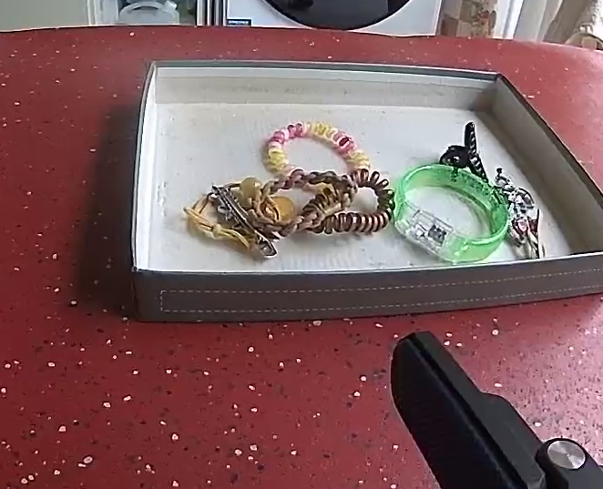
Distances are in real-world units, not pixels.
What is the direct line distance between pixel column 588, row 244 and pixel column 481, row 213? 8.1 centimeters
Looking at this photo, what's the depth of pixel column 481, row 213? 35.2 centimeters
Given pixel column 108, row 256 and pixel column 374, row 205, return the one closer to the camera. Pixel column 108, row 256
Would pixel column 46, row 290 be farther from the viewpoint than pixel column 588, row 244? Yes or no? No
Pixel column 597, row 422: less than 10 centimeters from camera? Yes or no? No
i need the depth for pixel column 436, row 49 54.8 centimeters
